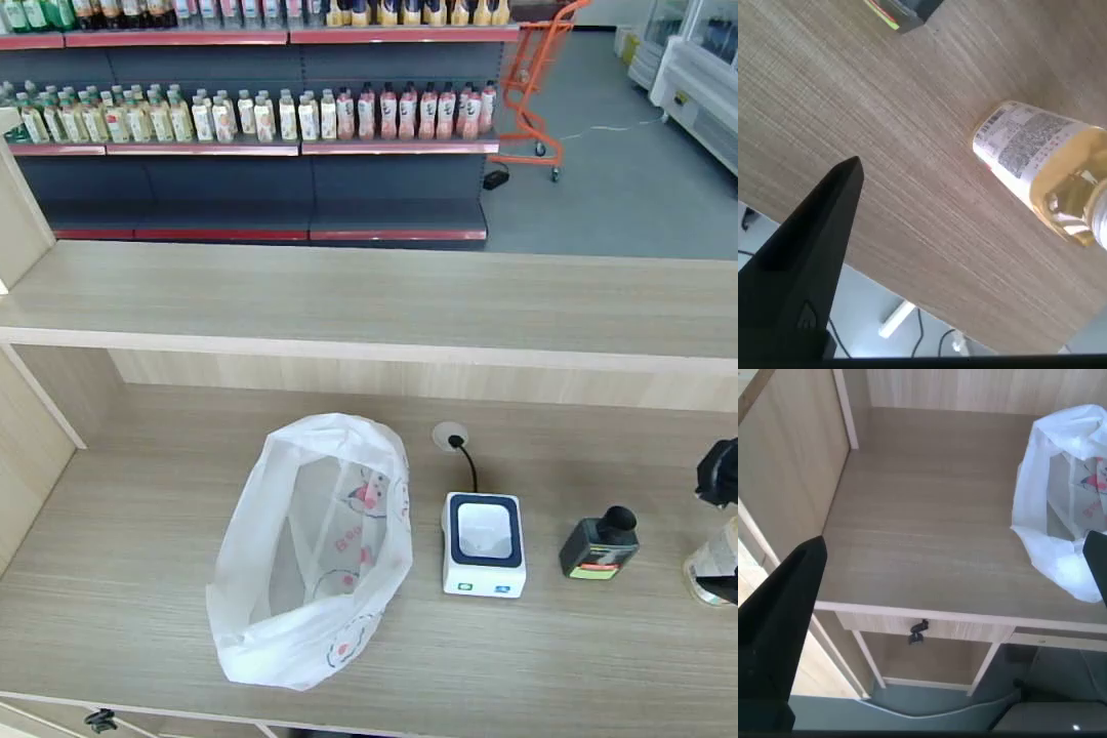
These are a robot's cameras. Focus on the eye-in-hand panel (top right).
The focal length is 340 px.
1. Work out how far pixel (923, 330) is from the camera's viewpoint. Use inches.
51
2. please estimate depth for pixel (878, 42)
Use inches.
10
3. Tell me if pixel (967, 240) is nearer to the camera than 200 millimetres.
No
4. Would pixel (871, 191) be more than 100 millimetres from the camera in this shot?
Yes
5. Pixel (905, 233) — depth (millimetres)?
297
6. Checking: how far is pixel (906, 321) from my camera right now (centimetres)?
127
